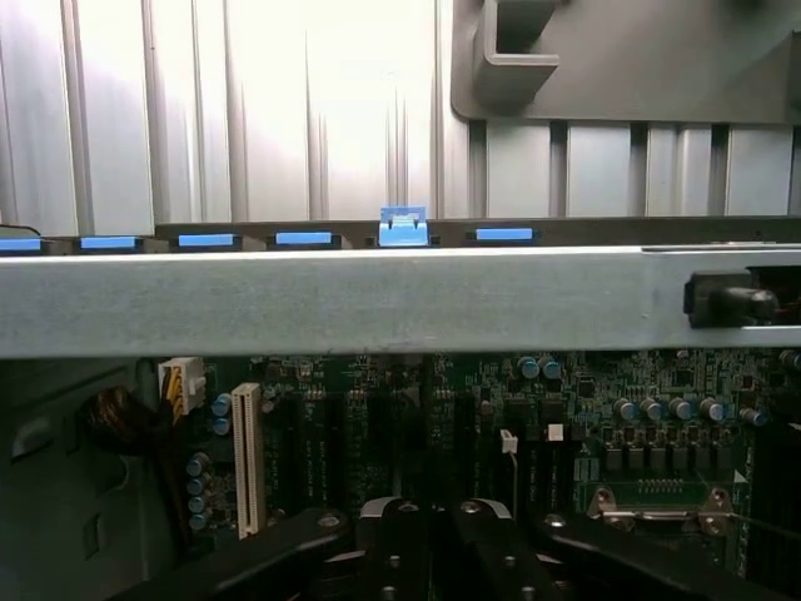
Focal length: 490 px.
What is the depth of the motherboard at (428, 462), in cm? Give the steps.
Actual size ≈ 27.0 cm
Endpoints: (187, 462), (752, 462)
Apparent size = 752 - 187 = 565 px
Distance from the camera = focal length × actual size / apparent size = 490 × 27.0 / 565 = 23.4 cm
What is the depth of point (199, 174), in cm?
24.0
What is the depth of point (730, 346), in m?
0.08
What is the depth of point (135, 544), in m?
0.21
